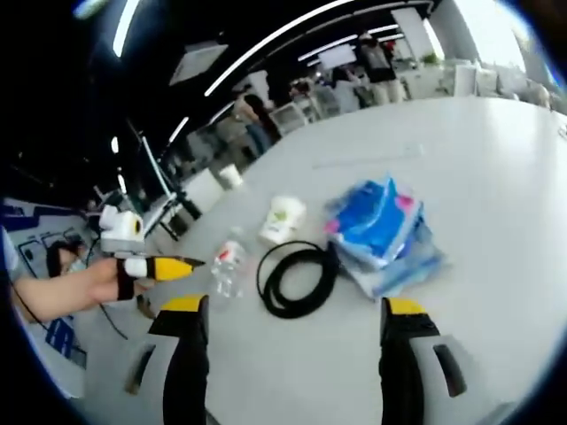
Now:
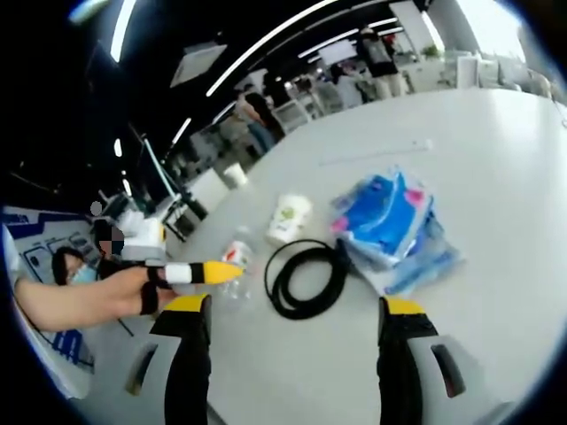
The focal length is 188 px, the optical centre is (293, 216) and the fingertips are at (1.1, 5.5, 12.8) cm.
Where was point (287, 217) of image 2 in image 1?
[280, 219]
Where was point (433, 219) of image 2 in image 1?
[423, 223]
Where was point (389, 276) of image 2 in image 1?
[377, 278]
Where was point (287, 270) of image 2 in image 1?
[279, 270]
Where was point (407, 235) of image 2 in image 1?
[395, 239]
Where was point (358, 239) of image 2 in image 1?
[348, 241]
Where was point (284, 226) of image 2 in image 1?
[277, 227]
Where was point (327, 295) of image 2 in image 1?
[317, 295]
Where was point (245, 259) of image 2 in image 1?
[238, 259]
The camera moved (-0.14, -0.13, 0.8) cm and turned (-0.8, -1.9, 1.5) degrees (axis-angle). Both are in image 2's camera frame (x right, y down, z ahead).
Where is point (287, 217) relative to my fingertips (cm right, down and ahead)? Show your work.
In image 1: (280, 219)
Lens distortion: small
Without the rotation = (280, 219) rotated by (0.8, 1.9, -1.5) degrees = (286, 217)
Shift in x = 286 - 287 = -1 px, too small to triangulate
Depth by eye ≈ 29.2 cm
Right of the camera = (x - centre x) · depth / focal length = (287 - 293) · 29.2 / 188 = -0.9 cm
Down from the camera = (y - centre y) · depth / focal length = (217 - 216) · 29.2 / 188 = 0.2 cm
From the fingertips = (right, down, depth) - fingertips = (-0.9, 0.2, 29.2) - (1.1, 5.5, 12.8) = (-2.0, -5.3, 16.4) cm
Between the fingers? no
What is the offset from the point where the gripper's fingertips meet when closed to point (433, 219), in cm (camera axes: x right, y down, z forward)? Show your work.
In image 1: (423, 223)
Lens distortion: too large to triangulate
Depth by eye ≈ 19.4 cm
Right of the camera ≈ 18.2 cm
Down from the camera ≈ 0.3 cm
From the fingertips = (right, down, depth) - fingertips = (18.2, 0.3, 19.4) - (1.1, 5.5, 12.8) = (17.1, -5.2, 6.6) cm
Between the fingers? no
